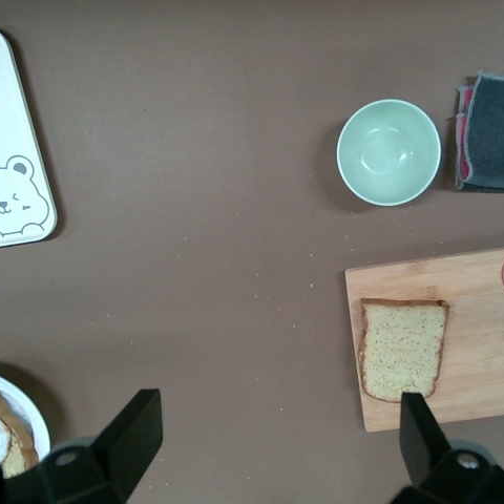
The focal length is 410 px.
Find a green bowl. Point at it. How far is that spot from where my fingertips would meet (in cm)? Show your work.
Where the fingertips would meet: at (284, 401), depth ~ 16.4 cm
Green bowl: at (389, 147), depth ~ 50.4 cm
Forward = object depth - fingertip depth = 50.4 - 16.4 = 34.0 cm
Right of the fingertips ~ 10.7 cm
Down from the fingertips ~ -19.2 cm
Distance = sqrt(forward**2 + right**2 + down**2) = sqrt(34.0**2 + 10.7**2 + (-19.2)**2) = 40.5 cm
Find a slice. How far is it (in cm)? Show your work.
Location: (403, 331)
Opposite edges: (359, 349), (441, 352)
Apparent size = sqrt((441 - 359)**2 + (352 - 349)**2) = 82 px
Physical size ~ 10.8 cm
Depth = focal length * physical size / apparent size = 410 * 10.8 / 82 = 54.0 cm
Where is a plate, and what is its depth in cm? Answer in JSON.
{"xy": [22, 406], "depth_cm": 55.8}
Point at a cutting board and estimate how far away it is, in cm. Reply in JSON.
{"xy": [484, 372], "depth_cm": 56.1}
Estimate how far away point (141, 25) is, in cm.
49.4
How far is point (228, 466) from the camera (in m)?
0.61
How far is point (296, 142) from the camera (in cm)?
51.8
